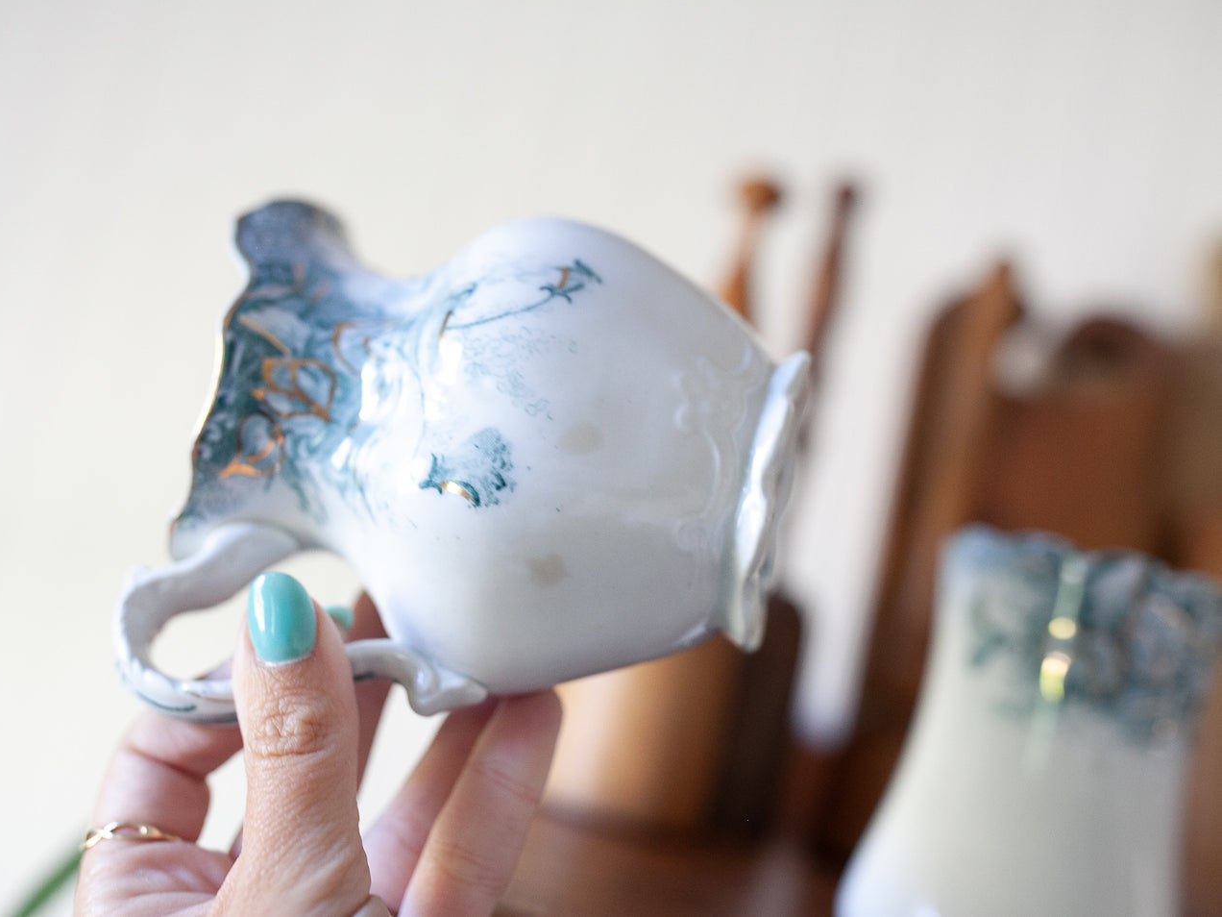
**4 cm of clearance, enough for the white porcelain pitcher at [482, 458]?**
no

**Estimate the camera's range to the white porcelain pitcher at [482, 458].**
20.4 cm

